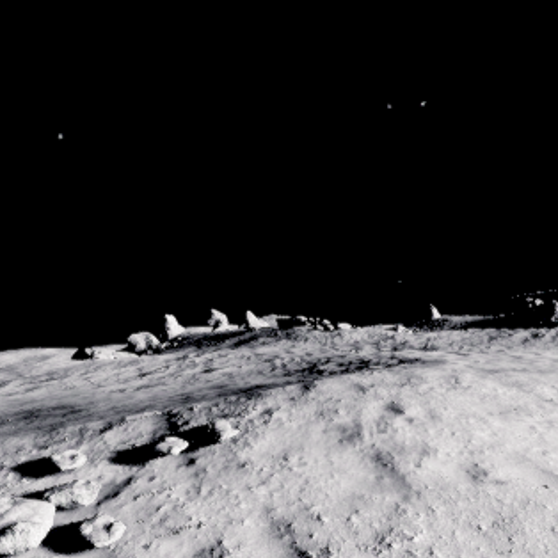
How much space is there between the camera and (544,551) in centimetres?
644

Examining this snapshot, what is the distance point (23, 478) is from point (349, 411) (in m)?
5.69

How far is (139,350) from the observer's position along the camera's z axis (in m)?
63.9

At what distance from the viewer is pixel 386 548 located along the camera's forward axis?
20.8ft

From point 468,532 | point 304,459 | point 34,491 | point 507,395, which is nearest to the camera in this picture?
point 468,532

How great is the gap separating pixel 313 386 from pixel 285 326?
38427 millimetres

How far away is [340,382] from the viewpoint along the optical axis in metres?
12.1

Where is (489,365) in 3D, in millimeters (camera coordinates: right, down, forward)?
(6357, 2797, 18258)

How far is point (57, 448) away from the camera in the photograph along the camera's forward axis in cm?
872

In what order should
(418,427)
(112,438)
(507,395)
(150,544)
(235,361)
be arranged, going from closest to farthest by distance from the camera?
1. (150,544)
2. (112,438)
3. (418,427)
4. (507,395)
5. (235,361)

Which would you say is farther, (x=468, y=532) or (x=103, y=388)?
(x=103, y=388)

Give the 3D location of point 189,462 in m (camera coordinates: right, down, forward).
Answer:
(-1.39, 2.84, 8.34)

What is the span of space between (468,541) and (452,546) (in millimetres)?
241

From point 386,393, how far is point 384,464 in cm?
320

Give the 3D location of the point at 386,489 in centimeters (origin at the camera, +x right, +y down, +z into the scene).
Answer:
(140, 287, 767)

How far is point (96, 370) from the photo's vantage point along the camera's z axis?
2685 cm

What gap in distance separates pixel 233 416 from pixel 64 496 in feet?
12.6

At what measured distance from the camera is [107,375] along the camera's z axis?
25.1m

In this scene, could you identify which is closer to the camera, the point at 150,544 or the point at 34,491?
the point at 150,544

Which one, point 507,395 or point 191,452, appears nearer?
point 191,452

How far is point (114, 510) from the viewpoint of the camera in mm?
7001

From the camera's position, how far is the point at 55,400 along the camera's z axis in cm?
1699

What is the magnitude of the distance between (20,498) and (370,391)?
7.07 metres
